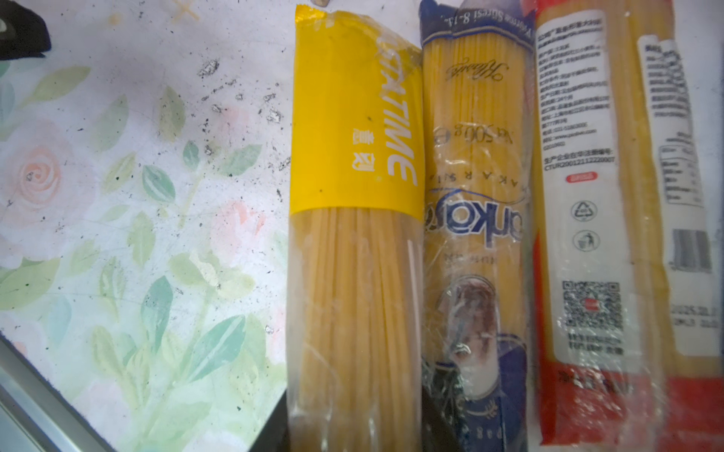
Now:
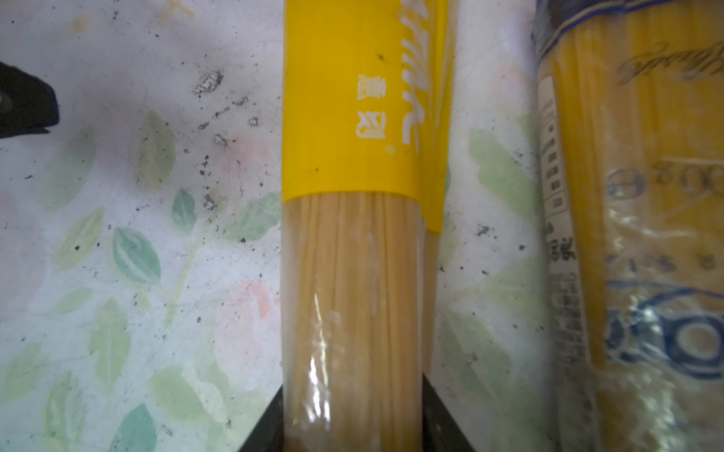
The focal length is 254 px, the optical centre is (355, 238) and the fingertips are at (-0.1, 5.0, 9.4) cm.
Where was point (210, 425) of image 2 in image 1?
[207, 287]
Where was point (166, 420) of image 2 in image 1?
[179, 285]
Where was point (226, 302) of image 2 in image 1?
[218, 214]
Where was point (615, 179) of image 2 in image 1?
[437, 133]
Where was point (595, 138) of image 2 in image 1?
[432, 110]
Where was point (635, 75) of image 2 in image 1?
[453, 75]
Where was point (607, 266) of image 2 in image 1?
[430, 181]
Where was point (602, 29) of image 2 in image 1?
[440, 47]
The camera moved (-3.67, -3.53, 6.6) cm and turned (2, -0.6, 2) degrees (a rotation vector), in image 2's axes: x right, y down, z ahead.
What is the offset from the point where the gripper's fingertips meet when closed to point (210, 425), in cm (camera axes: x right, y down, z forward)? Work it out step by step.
In image 1: (207, 287)
Lens distortion: small
Without the rotation = (207, 287) rotated by (-2, 0.6, -2) degrees = (211, 301)
Disparity in y = 301 − 425 = -124 px
Pixels from centre = 301 − 238 = 63 px
Depth = (focal length × move down − pixels from centre × move ahead) / disparity = (254 × (-3.53) − 63 × 6.6) / (-124) = (-896.62 − 415.8) / (-124) = -1312.42 / (-124) = 10.6 cm
Right of the camera ≈ -6.1 cm
Down from the camera ≈ 7.3 cm
Offset = (right, down, depth) − fingertips = (-6.1, 7.3, 10.6) − (-0.1, 5.0, 9.4) = (-6.0, 2.3, 1.2) cm
If I closed now, would that point be between the fingertips? no
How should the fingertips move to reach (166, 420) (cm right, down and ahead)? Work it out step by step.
In image 1: (179, 285)
Lens distortion: small
Without the rotation = (179, 285) rotated by (-2, 0.6, -2) degrees = (184, 300)
Disparity in y = 300 − 420 = -120 px
Pixels from centre = 300 − 238 = 62 px
Depth = (focal length × move down − pixels from centre × move ahead) / disparity = (254 × (-3.53) − 62 × 6.6) / (-120) = (-896.62 − 409.2) / (-120) = -1305.82 / (-120) = 10.9 cm
Right of the camera ≈ -8.2 cm
Down from the camera ≈ 7.3 cm
Offset = (right, down, depth) − fingertips = (-8.2, 7.3, 10.9) − (-0.1, 5.0, 9.4) = (-8.1, 2.3, 1.5) cm
If I closed now, would that point be between the fingertips? no
